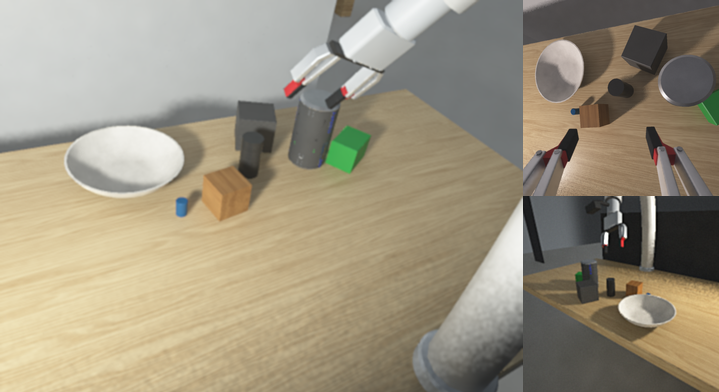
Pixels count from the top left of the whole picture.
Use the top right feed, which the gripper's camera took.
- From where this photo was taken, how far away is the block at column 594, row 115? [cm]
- 28.6 centimetres.
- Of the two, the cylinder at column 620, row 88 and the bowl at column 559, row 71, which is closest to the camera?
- The cylinder.
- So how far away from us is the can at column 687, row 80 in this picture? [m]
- 0.159 metres.
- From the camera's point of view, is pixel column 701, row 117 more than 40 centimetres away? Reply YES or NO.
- NO.
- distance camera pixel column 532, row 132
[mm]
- 423 millimetres.
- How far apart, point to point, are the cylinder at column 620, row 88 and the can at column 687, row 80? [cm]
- 12.0 centimetres.
